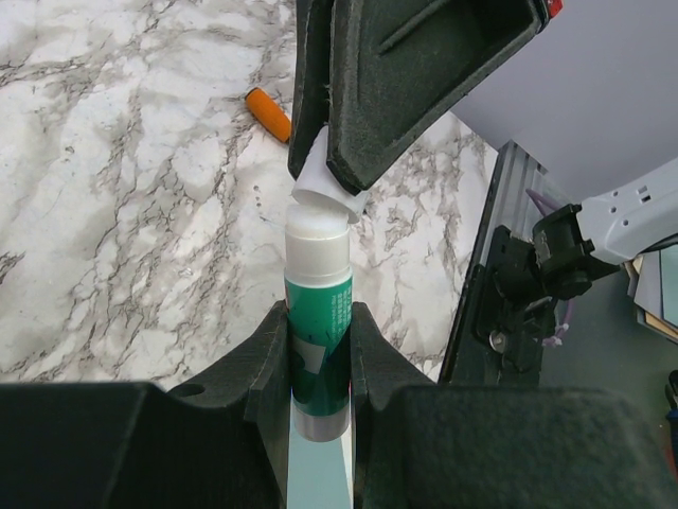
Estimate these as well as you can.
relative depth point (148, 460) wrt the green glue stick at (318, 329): -8 cm
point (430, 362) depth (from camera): 45 cm
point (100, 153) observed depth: 37 cm
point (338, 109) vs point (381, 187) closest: point (338, 109)
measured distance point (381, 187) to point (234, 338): 28 cm
